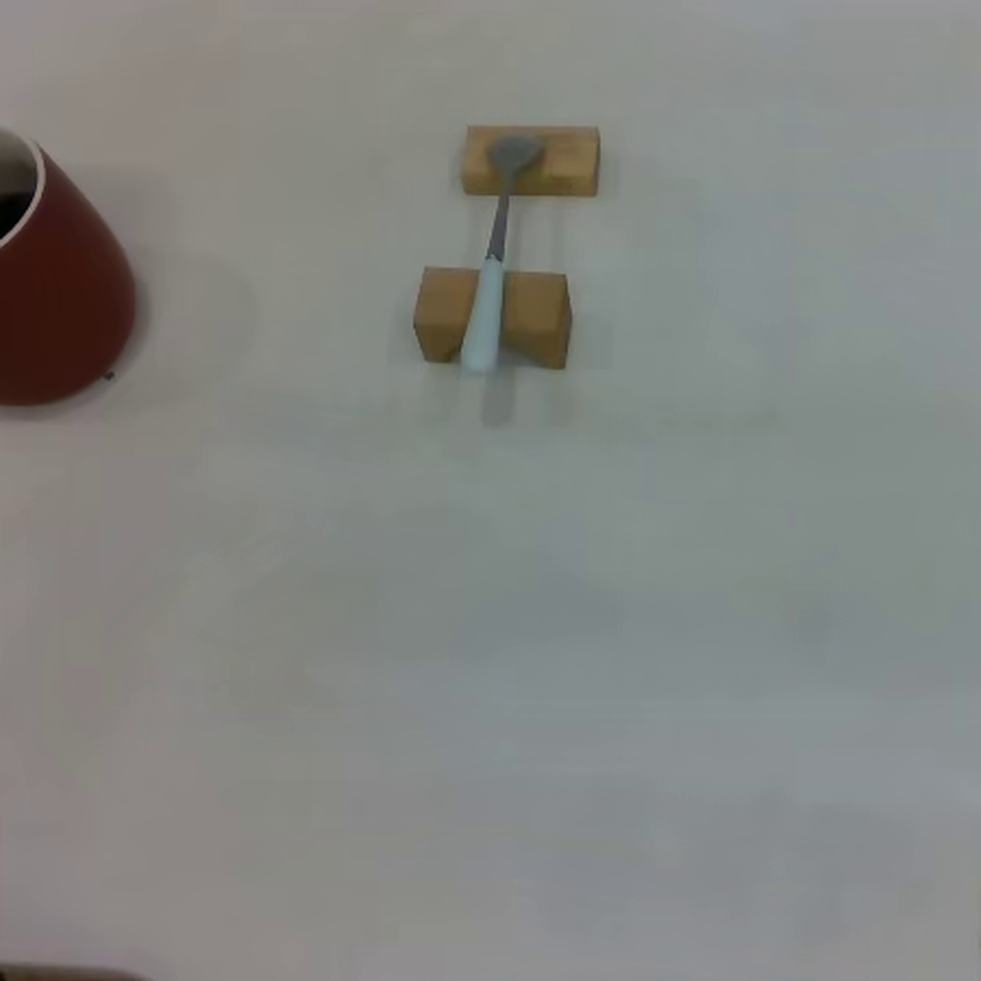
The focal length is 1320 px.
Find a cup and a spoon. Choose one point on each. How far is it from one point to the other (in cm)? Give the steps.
Cup: at (38, 275), depth ~ 52.2 cm
Spoon: at (490, 275), depth ~ 54.8 cm
Offset in the image plane ~ 17.3 cm
Depth offset = 54.8 - 52.2 = 2.6 cm
Straight-line distance = sqrt(offset in the image plane**2 + depth offset**2) = sqrt(17.3**2 + 2.6**2) = 17.5 cm
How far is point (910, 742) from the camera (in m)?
0.486
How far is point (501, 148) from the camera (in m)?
0.619
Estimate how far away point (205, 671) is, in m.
0.509
